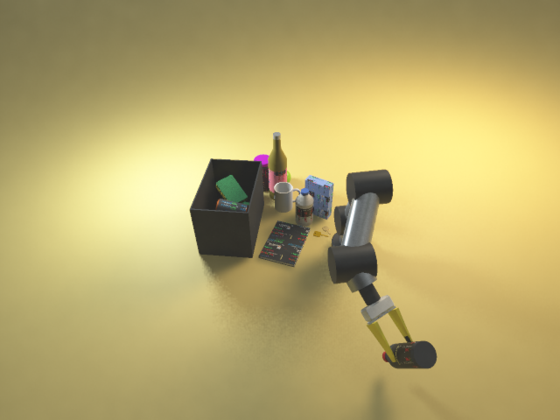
In the real scene, the bottle at column 276, row 164 and the surface at column 207, row 241 are separated by 1.3 ft, point to point.
Judging by eye, the box at column 320, row 195 is 5.3 ft from the camera.
The real-world distance between the sponge at column 231, row 190 and the box at column 320, row 195 is approximately 1.1 ft.
